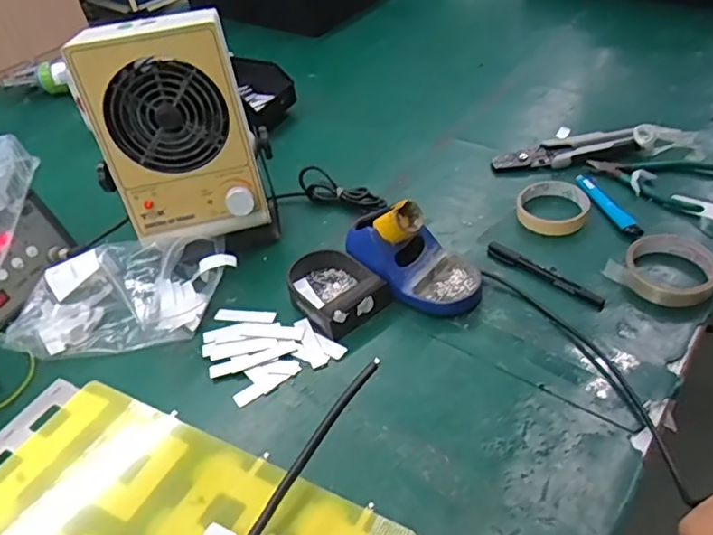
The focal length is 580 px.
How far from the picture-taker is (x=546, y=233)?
0.643 metres

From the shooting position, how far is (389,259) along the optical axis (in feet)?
1.888

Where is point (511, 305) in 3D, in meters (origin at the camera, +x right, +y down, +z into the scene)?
(0.155, 0.038, 0.575)

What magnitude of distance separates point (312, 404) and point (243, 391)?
0.066m

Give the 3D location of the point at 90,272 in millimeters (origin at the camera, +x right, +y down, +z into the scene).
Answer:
(-269, 5, 612)

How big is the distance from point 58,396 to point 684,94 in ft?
2.892

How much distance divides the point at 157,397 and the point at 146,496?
0.231 metres

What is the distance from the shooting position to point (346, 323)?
565 mm

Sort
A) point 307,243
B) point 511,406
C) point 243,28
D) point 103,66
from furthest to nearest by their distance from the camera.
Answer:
point 243,28 → point 307,243 → point 103,66 → point 511,406

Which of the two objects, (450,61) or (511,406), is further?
(450,61)

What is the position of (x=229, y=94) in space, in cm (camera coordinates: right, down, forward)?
(-12.3, -16.9, 57.7)

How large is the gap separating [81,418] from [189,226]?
288 millimetres

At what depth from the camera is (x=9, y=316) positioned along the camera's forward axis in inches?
25.38

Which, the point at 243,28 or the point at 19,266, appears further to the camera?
the point at 243,28

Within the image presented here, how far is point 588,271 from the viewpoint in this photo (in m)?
0.584

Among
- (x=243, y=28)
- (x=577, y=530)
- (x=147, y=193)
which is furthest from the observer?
(x=243, y=28)

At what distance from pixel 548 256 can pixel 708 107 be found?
41.4 centimetres

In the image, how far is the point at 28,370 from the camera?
0.599 metres

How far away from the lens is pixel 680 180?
26.60 inches

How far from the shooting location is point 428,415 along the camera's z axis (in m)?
0.492

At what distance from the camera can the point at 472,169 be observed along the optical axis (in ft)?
2.431

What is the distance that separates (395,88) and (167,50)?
1.438 feet

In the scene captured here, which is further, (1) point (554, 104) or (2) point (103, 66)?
(1) point (554, 104)
